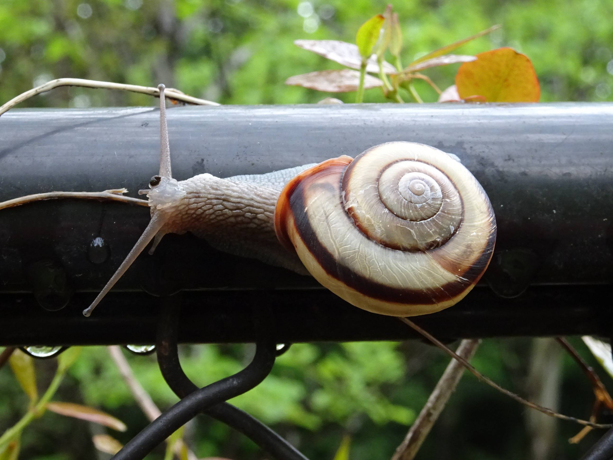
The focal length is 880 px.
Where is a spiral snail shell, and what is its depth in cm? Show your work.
Location: (390, 228)
Edges: (276, 211), (493, 243)
Span in pixels = sqrt((493 - 276)^2 + (243 - 211)^2) = 219 px
Real span: about 3.2 cm
Distance from the camera = focal length * real span / span in pixels = 880 * 3.2 / 219 = 12.9 cm
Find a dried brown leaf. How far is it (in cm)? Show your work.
Location: (344, 54)
Edges: (296, 40), (395, 70)
Span in pixels = sqrt((395 - 296)^2 + (70 - 40)^2) = 103 px
Real span: about 1.9 cm
Distance from the camera = focal length * real span / span in pixels = 880 * 1.9 / 103 = 16.2 cm
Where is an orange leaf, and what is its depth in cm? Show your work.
Location: (499, 77)
Edges: (455, 75), (537, 80)
Span in pixels = sqrt((537 - 455)^2 + (80 - 75)^2) = 82 px
Real span: about 1.4 cm
Distance from the camera = focal length * real span / span in pixels = 880 * 1.4 / 82 = 15.0 cm
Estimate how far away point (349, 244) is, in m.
0.13
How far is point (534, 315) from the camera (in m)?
0.13
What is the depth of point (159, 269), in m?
0.12
